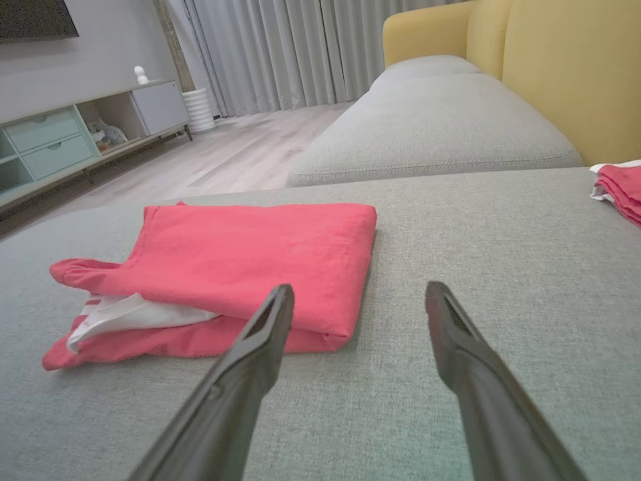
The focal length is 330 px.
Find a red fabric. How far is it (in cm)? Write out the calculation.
Pixel: (213, 254)
Endpoints: (84, 289), (366, 270)
Size in the image = sqrt((366 - 84)^2 + (289 - 270)^2) = 283 px
True size ≈ 18.9 cm
Distance from the camera = focal length * true size / size in the image = 330 * 18.9 / 283 = 22.0 cm
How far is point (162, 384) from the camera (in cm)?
19.2
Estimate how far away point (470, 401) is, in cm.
7.2
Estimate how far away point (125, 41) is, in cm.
256.0
